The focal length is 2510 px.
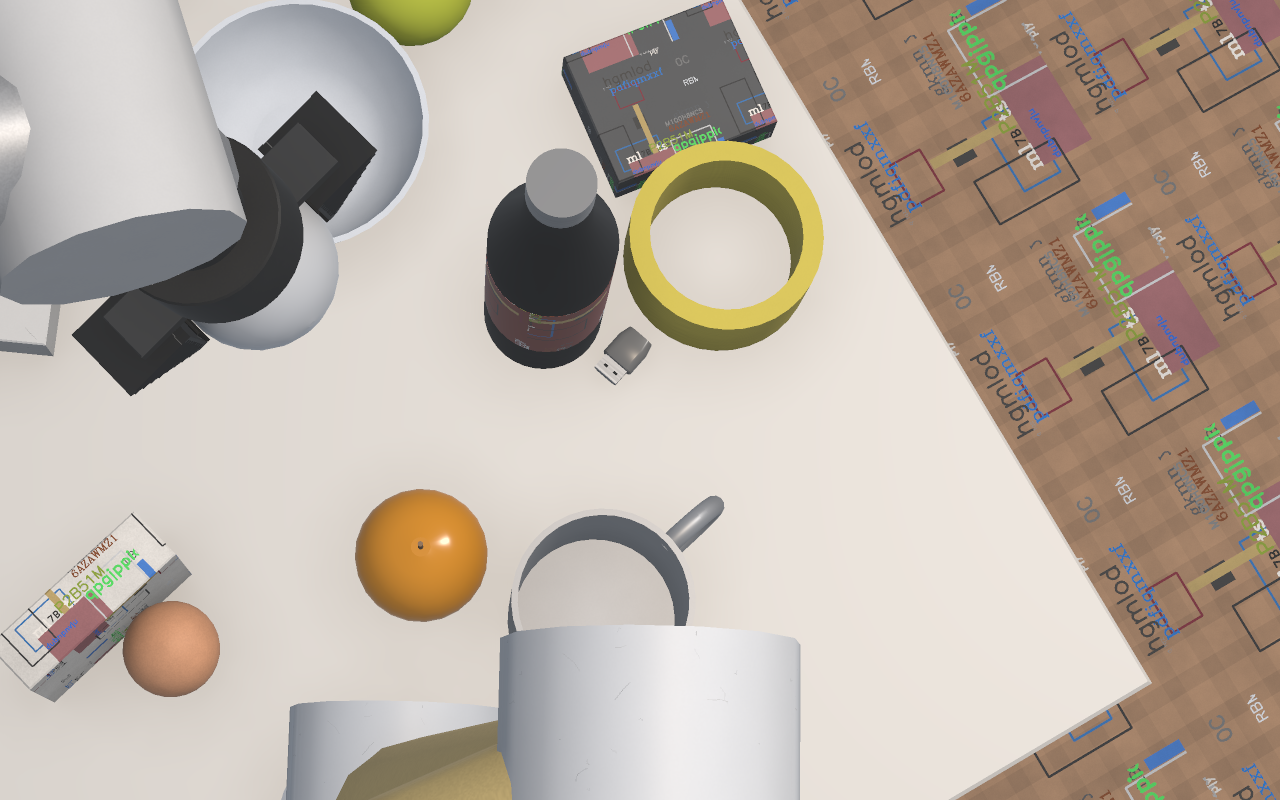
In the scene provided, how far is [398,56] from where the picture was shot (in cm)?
124.8

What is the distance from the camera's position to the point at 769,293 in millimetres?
1283

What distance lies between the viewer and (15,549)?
1230mm

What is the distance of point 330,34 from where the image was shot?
4.149 feet

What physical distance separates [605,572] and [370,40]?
291 mm

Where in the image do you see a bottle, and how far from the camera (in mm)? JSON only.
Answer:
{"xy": [550, 263], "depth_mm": 1103}

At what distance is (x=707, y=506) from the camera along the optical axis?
46.76 inches

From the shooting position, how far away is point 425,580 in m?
1.185

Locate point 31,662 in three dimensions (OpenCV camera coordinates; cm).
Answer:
(-27.8, 12.0, 114.8)

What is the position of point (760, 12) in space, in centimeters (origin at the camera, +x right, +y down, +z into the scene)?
(10.7, -34.3, 222.5)

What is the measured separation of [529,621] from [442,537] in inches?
3.01

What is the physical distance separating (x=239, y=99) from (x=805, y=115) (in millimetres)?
290

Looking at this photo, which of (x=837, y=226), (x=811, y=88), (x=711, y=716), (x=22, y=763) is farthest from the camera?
(x=811, y=88)

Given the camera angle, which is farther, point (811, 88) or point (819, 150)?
point (811, 88)

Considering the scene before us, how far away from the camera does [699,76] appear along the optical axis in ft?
4.178

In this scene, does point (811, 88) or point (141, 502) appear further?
point (811, 88)

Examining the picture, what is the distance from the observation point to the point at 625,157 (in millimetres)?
1262

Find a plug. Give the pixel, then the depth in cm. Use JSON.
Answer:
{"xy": [623, 355], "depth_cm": 126.2}

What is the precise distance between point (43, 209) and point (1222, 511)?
156.0 centimetres
